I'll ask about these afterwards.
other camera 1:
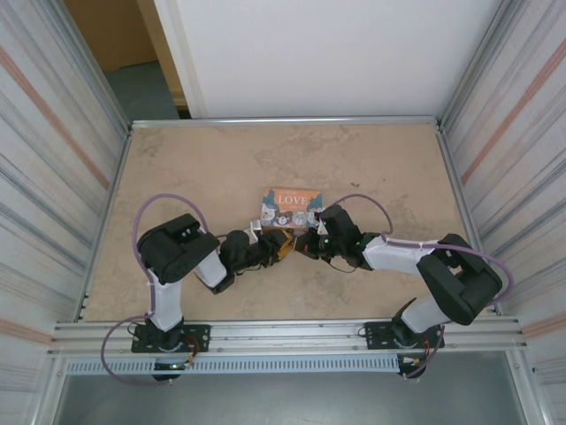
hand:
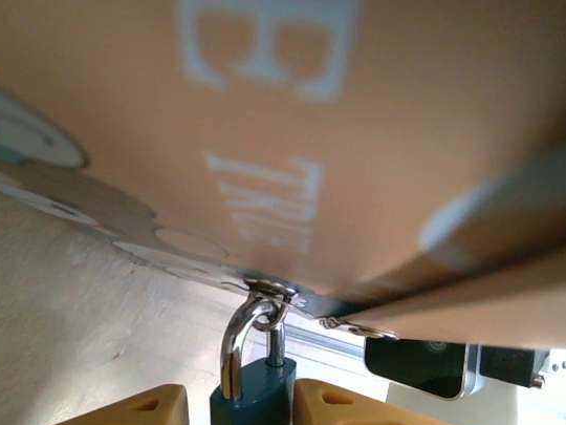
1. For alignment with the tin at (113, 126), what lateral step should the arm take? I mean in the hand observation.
13 millimetres to the left.
